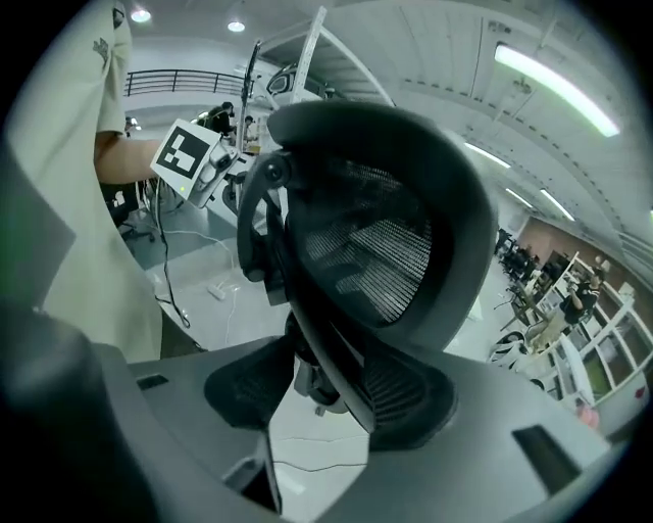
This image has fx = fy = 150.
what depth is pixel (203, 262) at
46.3 in.
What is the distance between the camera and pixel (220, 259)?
51.2 in.
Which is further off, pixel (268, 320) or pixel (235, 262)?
Pixel (235, 262).
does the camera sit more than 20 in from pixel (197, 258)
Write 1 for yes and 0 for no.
1
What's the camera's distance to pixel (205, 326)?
35.9 in.
